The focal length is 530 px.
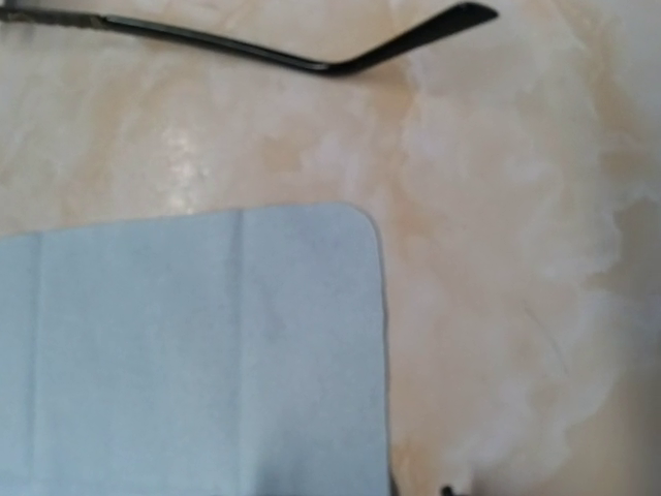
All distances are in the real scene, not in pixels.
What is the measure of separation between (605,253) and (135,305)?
0.344ft

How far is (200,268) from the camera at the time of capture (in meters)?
0.117

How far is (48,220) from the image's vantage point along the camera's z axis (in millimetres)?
126

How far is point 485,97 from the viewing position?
11.5cm

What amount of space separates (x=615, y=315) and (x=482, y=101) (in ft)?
0.180

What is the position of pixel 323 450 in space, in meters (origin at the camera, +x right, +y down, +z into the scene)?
(0.000, 0.042, 0.105)

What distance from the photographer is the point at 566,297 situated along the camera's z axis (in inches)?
4.07

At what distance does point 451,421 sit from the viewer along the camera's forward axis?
0.102m

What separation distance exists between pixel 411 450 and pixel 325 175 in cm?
6.2

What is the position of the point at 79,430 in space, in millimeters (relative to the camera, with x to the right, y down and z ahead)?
(-58, 43, 114)

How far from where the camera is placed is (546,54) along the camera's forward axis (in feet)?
0.375

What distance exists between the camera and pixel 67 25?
0.127 m

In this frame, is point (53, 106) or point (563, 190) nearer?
point (563, 190)

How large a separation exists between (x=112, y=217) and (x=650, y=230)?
0.407ft

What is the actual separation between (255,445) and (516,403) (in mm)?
55

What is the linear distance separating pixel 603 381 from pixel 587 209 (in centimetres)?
3.7

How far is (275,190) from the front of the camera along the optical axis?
0.118 m

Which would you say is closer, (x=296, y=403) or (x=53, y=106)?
(x=296, y=403)

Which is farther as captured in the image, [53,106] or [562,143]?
[53,106]

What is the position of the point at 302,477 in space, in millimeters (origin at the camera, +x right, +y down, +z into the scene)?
(-5, 48, 105)

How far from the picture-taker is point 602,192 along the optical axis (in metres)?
0.106
